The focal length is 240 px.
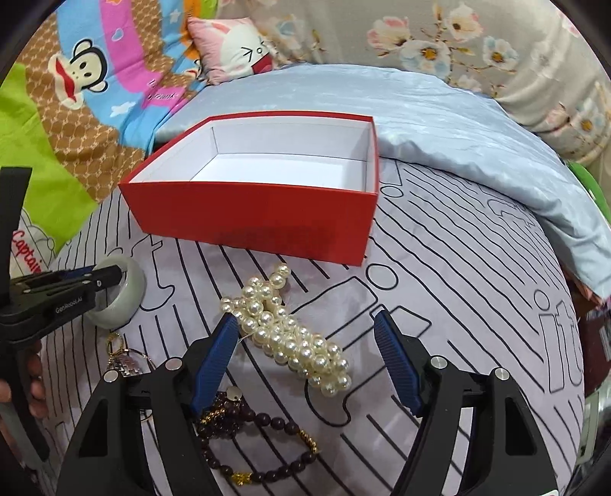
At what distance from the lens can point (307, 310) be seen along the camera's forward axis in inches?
6.19

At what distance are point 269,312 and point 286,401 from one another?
2.17 inches

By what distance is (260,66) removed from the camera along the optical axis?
0.74 metres

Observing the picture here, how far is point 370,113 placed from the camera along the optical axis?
0.34 metres

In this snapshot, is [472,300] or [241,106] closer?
[472,300]

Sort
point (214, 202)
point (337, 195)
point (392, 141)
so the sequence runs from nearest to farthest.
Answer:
point (337, 195)
point (214, 202)
point (392, 141)

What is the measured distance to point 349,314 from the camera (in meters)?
0.15

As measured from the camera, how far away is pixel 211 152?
30.5cm

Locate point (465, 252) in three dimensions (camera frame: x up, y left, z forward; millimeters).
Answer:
(5, -147, 184)

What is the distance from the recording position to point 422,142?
0.27 metres

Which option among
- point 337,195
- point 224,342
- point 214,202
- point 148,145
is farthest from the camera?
point 148,145

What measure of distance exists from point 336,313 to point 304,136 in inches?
9.31

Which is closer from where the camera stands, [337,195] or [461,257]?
[337,195]

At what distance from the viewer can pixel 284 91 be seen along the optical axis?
0.46 meters

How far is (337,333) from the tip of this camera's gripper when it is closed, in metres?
0.03

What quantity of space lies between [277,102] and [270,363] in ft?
1.48

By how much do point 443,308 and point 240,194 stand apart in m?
0.17

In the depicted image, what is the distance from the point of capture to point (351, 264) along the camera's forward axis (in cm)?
17.9

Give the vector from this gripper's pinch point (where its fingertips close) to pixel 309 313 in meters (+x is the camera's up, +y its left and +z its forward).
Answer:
(-0.001, 0.000, 0.026)

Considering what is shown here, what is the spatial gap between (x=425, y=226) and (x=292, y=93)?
0.43 metres

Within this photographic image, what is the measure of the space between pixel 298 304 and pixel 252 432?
0.299 ft

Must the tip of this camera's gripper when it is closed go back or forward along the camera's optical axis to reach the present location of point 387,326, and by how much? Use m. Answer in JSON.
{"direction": "back", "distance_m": 0.029}

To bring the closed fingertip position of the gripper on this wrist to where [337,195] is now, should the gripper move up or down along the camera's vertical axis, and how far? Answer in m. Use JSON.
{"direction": "up", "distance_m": 0.073}

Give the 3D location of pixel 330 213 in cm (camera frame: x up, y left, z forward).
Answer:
(2.7, -1.5, 14.9)

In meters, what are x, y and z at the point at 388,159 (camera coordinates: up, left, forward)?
(0.134, -0.113, 0.294)

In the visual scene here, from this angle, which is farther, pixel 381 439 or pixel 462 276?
pixel 462 276

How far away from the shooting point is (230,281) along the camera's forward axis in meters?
0.17
